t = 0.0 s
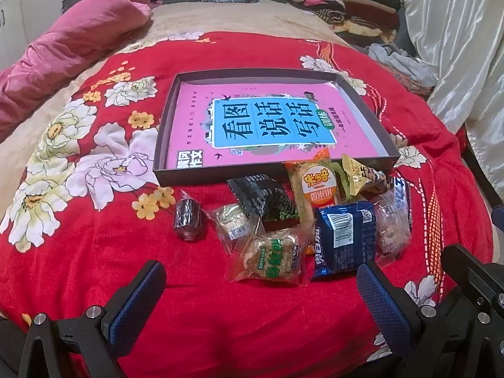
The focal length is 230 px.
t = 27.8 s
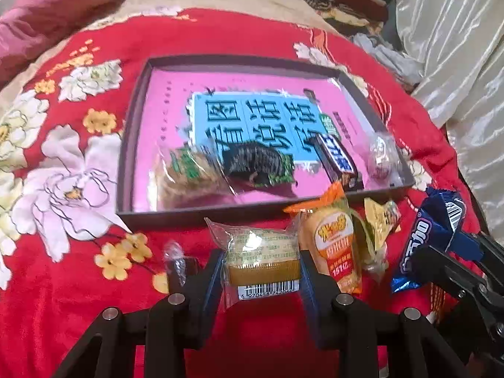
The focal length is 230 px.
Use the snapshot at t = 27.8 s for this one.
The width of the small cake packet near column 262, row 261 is 3.5 centimeters.
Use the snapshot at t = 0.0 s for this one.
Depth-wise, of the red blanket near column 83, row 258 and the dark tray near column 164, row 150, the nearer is the red blanket.
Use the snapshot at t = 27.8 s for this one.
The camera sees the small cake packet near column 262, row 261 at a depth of 10.1 centimeters.
